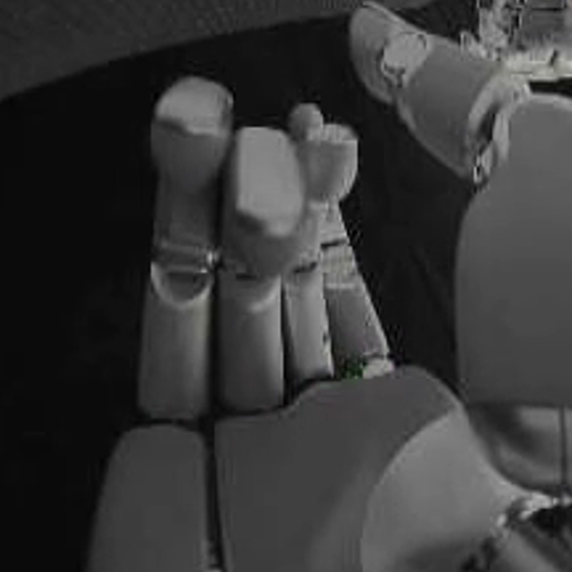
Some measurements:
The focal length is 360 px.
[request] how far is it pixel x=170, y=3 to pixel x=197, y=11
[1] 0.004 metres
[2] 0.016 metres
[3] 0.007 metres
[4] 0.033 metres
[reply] [4] 0.033 metres
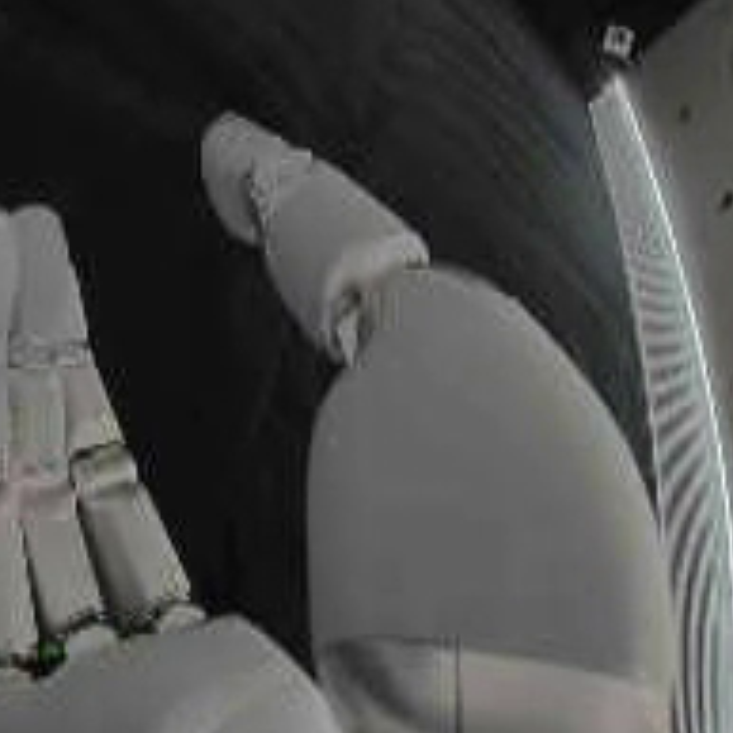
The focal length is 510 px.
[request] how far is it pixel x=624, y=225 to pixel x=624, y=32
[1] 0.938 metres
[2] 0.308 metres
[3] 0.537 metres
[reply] [1] 0.938 metres
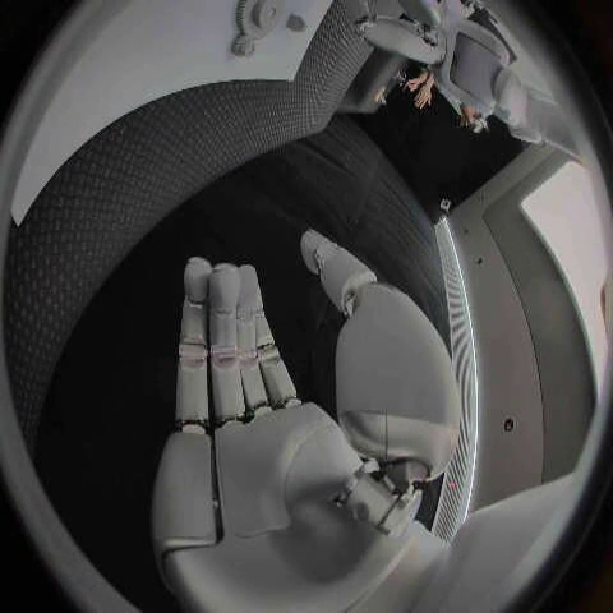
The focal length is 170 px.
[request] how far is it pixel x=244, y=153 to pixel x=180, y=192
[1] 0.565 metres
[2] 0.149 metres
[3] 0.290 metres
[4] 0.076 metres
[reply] [2] 0.149 metres
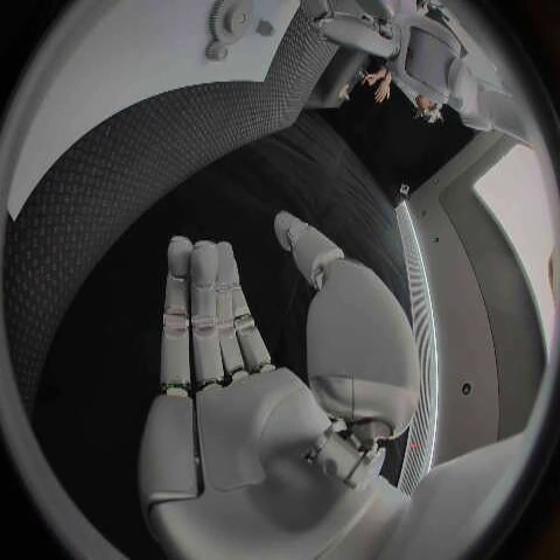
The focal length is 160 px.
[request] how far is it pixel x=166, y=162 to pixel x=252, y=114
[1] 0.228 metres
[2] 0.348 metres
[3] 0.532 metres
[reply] [1] 0.228 metres
